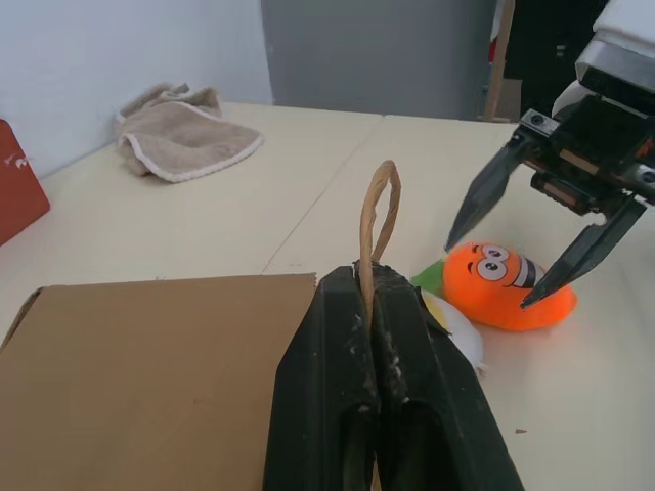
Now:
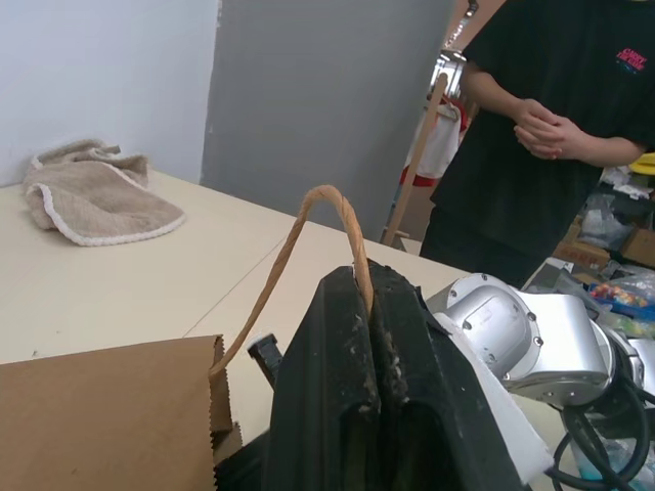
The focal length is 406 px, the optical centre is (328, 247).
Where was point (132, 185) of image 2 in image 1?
[206, 118]
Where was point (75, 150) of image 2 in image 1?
[150, 99]
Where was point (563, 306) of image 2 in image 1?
out of view
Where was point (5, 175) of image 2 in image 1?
[99, 135]
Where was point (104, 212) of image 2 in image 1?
[187, 148]
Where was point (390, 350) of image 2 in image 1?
on the gripper
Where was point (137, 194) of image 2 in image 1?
[213, 126]
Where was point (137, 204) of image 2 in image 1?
[215, 134]
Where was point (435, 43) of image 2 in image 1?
out of view
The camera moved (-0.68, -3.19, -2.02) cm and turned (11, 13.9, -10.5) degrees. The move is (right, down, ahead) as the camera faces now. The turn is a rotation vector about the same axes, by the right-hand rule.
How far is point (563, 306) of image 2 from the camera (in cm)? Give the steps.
Match in image 1: out of view, so can't triangulate
Estimated depth ≈ 24.0 cm
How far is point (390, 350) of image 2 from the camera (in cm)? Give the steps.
Match in image 1: it moves with the camera, so can't triangulate
Estimated depth ≈ 6.3 cm
